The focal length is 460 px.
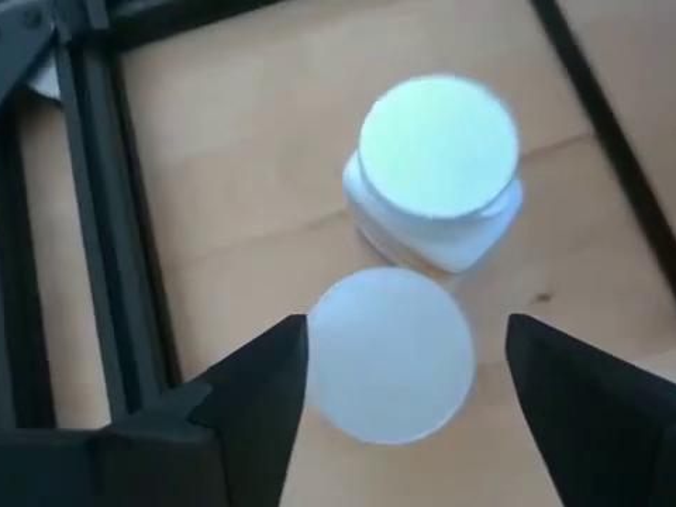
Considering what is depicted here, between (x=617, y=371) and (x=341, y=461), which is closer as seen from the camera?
(x=617, y=371)

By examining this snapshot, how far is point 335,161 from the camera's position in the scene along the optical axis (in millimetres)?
198

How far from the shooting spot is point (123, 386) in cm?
16.8

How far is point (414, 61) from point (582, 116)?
7.7 cm

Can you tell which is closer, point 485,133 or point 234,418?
point 234,418

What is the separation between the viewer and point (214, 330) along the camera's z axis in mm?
188

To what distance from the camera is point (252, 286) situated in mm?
190

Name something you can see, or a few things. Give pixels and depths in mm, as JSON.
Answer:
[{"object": "white cap", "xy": [392, 354], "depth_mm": 114}, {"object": "white bottle", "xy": [438, 157], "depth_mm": 109}]

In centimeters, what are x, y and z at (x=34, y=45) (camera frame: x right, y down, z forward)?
(-13.4, -9.2, 21.0)

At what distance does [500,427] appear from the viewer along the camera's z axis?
16.4 cm

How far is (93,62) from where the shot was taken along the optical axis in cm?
21.0

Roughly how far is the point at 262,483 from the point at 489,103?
0.10m

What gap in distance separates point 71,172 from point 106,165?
1.36 inches

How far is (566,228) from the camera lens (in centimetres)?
17.8

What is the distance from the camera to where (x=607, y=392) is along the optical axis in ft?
0.21

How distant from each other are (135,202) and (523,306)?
16.5 centimetres

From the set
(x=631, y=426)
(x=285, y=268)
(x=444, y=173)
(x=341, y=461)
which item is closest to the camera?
(x=631, y=426)

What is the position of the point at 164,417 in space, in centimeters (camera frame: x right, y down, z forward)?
(-2.3, 2.2, 6.2)
